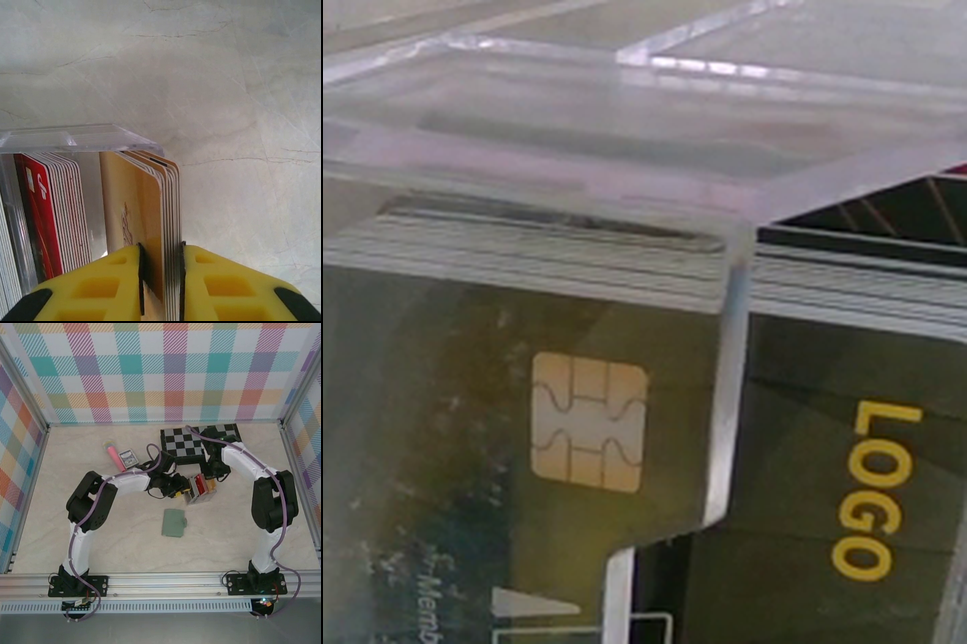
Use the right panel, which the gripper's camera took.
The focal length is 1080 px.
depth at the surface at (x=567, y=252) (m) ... 0.076
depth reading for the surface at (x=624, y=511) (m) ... 0.079
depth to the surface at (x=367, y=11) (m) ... 0.093
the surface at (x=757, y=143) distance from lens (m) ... 0.083
